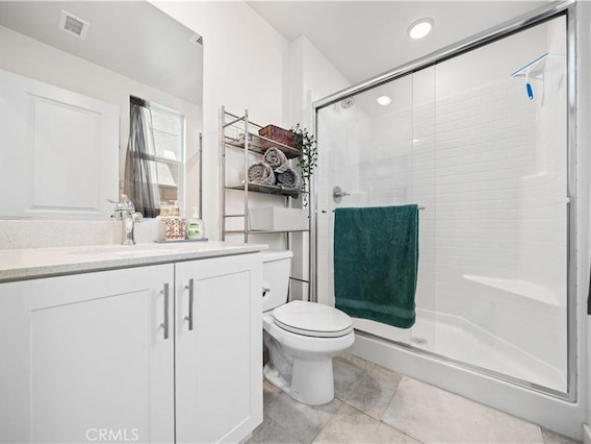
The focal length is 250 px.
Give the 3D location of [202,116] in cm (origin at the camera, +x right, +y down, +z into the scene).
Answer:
(-53, -61, 147)

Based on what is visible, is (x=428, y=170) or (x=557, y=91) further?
(x=428, y=170)

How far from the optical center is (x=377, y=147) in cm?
174

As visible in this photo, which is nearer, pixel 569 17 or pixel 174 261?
pixel 174 261

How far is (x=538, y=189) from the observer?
149cm

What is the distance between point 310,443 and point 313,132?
184 centimetres

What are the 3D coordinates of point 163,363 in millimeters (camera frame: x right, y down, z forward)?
(-382, 413, 760)

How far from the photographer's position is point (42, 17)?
1.01m

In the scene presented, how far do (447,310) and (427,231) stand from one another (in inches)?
27.2

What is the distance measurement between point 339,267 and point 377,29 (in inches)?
69.5

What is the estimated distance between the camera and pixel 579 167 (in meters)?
1.00

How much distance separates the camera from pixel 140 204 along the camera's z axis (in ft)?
4.10

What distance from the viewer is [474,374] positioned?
4.06 feet

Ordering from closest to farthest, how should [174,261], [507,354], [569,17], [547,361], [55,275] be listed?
[55,275] → [174,261] → [569,17] → [547,361] → [507,354]

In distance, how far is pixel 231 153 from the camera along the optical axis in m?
1.64

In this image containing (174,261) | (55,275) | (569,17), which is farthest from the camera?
(569,17)

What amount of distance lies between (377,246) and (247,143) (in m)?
1.01

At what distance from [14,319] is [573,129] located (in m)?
1.93

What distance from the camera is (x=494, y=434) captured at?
1.03 metres

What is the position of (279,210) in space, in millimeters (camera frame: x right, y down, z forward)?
(-94, -75, 1573)

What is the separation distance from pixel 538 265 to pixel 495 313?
414 millimetres

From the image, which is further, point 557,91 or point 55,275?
point 557,91

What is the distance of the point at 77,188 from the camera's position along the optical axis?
1.08 meters
